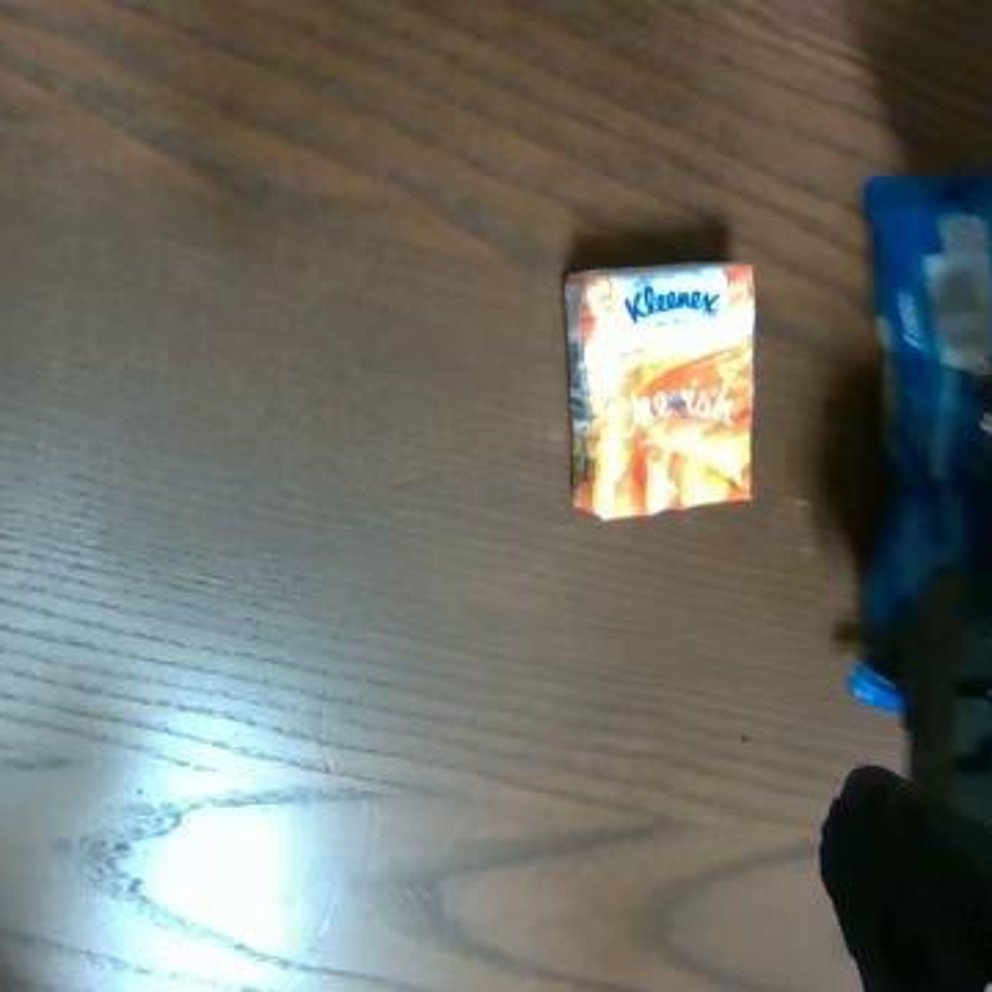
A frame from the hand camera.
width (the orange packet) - 5.5 cm
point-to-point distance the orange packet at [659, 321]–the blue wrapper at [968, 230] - 11.5 cm
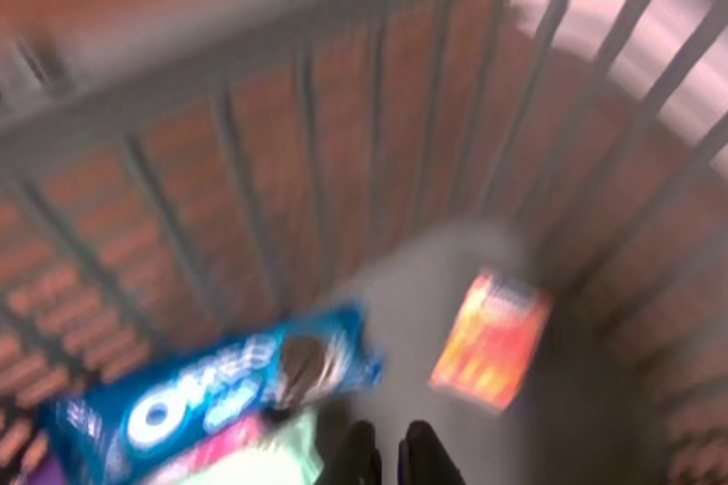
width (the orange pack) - 5.7 cm
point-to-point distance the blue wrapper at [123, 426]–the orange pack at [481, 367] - 21.7 cm
